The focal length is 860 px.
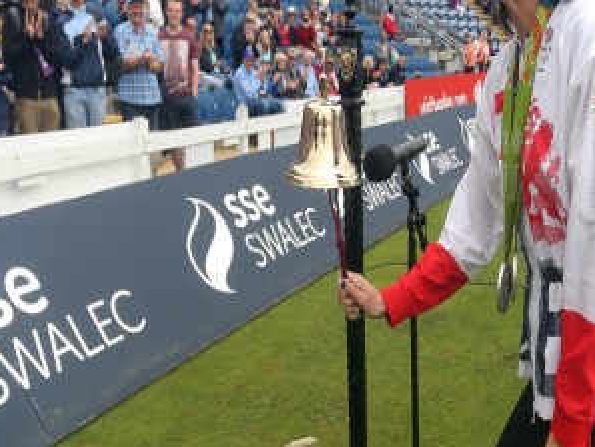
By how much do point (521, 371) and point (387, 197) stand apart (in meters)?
7.45

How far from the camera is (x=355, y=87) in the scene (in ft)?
7.83

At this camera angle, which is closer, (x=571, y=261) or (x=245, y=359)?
(x=571, y=261)

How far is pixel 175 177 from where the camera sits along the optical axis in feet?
20.2

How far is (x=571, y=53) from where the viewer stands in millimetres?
1718

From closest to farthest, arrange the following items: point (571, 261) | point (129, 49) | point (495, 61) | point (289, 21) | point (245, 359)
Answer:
point (571, 261) < point (495, 61) < point (245, 359) < point (129, 49) < point (289, 21)

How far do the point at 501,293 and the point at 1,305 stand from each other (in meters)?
3.03

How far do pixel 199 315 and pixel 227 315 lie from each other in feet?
1.06

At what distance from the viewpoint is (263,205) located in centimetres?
706

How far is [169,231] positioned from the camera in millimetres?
5865

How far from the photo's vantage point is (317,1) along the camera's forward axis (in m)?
19.7

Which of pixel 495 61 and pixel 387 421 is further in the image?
pixel 387 421

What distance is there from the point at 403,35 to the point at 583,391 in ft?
70.7

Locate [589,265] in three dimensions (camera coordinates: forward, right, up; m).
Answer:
(1.64, 0.58, -0.08)

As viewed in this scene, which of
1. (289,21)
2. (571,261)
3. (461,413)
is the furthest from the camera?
(289,21)

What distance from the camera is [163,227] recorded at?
5821 mm

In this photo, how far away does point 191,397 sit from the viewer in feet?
16.6

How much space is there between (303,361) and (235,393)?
0.62 meters

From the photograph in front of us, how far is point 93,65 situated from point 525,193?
8.60 meters

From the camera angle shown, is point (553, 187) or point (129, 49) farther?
point (129, 49)

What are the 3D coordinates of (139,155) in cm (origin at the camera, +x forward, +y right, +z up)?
(763, -128, 56)

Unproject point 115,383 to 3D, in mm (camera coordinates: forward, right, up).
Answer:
(5009, -985, -897)

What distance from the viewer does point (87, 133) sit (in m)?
7.69
